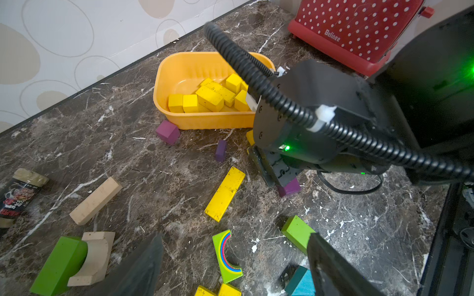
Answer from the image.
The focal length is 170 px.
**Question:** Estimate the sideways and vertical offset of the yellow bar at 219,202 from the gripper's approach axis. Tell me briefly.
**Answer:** Go 2.6 centimetres left and 11.8 centimetres down.

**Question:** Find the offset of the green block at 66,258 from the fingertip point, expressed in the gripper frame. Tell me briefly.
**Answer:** Should be 22.9 centimetres left, 14.0 centimetres down and 7.5 centimetres forward.

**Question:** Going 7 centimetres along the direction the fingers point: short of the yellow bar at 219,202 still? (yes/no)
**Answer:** yes

